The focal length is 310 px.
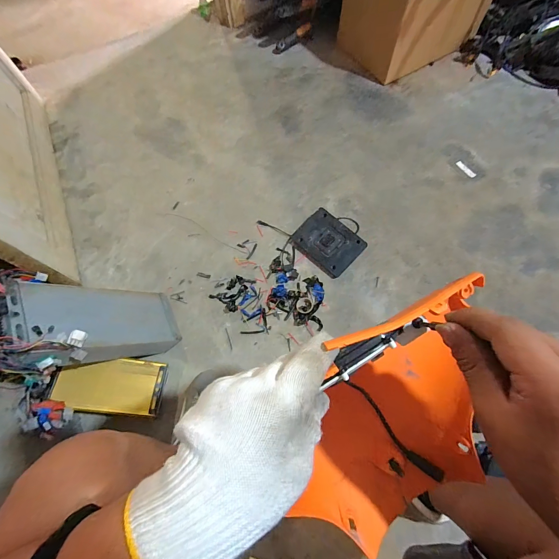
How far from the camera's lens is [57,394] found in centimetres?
61.6

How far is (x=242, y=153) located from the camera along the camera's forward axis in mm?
1005

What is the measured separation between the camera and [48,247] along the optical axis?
0.752 m

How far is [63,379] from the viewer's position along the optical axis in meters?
0.629

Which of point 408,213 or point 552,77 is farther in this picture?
point 552,77

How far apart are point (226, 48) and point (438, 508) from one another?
1.519 m

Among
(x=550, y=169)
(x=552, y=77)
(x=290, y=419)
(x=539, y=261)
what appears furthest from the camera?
(x=552, y=77)

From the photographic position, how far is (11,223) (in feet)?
2.164

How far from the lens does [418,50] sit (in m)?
1.040

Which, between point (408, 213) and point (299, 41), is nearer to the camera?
point (408, 213)

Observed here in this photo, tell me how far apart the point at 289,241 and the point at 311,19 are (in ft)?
2.863

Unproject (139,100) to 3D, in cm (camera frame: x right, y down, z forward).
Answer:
(-48.5, -62.2, 106.7)

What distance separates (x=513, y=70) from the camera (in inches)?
43.88

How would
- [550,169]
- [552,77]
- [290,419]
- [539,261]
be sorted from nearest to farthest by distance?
[290,419] < [539,261] < [550,169] < [552,77]

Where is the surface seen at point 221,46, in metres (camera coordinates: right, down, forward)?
(-0.220, -0.889, 1.174)

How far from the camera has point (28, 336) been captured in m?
0.501

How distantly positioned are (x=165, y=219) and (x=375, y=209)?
0.628m

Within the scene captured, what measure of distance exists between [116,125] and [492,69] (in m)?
1.357

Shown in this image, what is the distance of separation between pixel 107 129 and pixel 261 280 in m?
0.753

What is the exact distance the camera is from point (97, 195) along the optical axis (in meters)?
0.937

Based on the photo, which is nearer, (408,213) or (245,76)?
(408,213)

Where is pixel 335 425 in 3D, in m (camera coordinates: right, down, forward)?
(0.058, 0.151, 0.319)

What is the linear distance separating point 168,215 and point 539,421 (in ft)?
3.066
